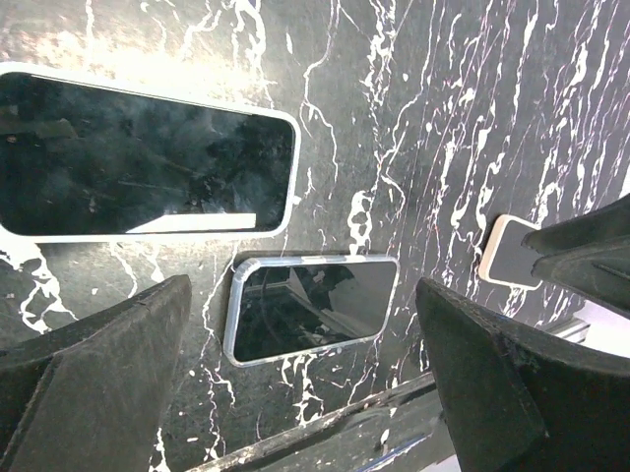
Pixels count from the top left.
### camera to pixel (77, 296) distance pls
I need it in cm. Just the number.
19.9

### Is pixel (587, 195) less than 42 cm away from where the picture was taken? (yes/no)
No

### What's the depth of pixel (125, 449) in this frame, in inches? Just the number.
3.8

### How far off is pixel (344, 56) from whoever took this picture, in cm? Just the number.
25.1

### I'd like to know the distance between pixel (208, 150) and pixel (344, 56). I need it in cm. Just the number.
11.5

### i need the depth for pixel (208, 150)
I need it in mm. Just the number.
205

